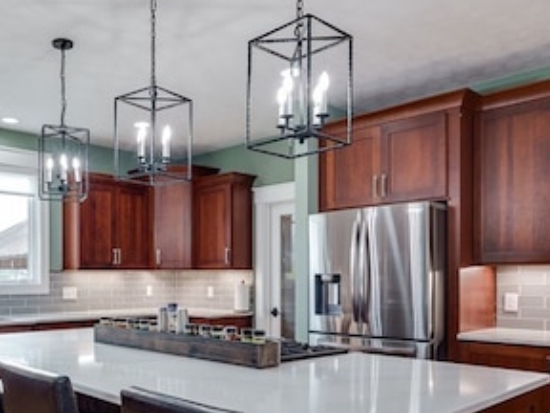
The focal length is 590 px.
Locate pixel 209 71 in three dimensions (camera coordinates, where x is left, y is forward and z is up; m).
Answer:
(0.46, 4.02, 0.89)

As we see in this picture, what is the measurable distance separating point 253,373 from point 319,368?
303 mm

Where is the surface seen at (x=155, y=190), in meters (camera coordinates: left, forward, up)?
(1.28, 6.17, 0.17)

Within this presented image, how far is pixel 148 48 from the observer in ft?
11.6

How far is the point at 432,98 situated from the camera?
4.27 meters

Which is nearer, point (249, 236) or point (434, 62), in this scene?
point (434, 62)

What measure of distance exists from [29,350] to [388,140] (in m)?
2.91

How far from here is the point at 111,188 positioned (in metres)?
5.74

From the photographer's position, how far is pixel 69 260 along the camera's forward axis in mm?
5347

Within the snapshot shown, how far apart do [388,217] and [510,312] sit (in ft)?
3.62

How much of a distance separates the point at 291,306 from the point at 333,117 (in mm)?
1893

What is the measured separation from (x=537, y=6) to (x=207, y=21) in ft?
5.48

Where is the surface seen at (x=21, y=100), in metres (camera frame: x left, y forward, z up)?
(1.94, 4.30, 0.82)

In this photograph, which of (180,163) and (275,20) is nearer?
(275,20)

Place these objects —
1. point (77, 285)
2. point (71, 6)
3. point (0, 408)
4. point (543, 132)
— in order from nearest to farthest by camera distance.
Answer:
point (0, 408)
point (71, 6)
point (543, 132)
point (77, 285)

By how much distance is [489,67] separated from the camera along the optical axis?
14.3ft

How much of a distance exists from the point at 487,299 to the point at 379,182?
1087 mm

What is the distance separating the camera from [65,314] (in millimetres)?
5183

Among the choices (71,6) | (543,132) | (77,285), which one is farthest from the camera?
(77,285)

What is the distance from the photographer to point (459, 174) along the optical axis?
417 cm

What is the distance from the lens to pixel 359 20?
3411mm

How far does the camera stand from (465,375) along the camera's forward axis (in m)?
2.24

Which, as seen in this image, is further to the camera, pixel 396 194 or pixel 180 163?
pixel 180 163
